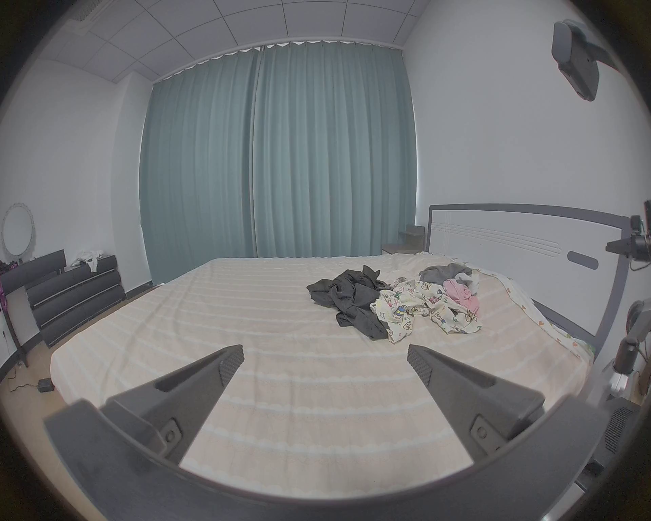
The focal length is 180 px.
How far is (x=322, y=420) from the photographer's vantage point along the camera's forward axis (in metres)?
0.251

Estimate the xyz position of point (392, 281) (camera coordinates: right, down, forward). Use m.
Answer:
(0.354, 0.107, 0.885)

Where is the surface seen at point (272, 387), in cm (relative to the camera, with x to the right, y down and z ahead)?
(-11.5, 27.6, 32.3)

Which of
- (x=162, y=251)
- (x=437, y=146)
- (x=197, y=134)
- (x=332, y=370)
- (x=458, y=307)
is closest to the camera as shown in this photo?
(x=332, y=370)

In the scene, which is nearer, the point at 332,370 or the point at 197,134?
the point at 332,370

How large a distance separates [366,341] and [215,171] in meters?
2.001

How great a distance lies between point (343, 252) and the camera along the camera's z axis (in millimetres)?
1805

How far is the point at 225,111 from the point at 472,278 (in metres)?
2.453

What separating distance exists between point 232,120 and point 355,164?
1366 millimetres

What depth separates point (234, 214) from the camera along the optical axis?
1.639 metres

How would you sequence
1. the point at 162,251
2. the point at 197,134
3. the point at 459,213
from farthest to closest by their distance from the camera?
the point at 162,251
the point at 197,134
the point at 459,213

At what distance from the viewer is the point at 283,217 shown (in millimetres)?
1684

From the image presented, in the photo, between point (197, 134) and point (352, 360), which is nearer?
point (352, 360)

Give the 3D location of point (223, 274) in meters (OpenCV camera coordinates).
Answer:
(-0.661, 0.091, 1.051)

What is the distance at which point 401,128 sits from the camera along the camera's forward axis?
1480mm

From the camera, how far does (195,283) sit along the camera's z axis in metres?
0.890

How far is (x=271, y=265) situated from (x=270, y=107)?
62.82 inches

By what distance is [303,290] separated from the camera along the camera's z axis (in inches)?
33.10

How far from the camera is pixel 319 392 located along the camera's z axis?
0.314 metres

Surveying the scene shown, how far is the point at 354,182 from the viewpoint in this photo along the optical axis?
1626 mm

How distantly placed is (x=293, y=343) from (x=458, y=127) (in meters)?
1.677

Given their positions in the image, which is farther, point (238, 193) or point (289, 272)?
point (238, 193)

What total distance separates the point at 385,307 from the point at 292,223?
53.68 inches
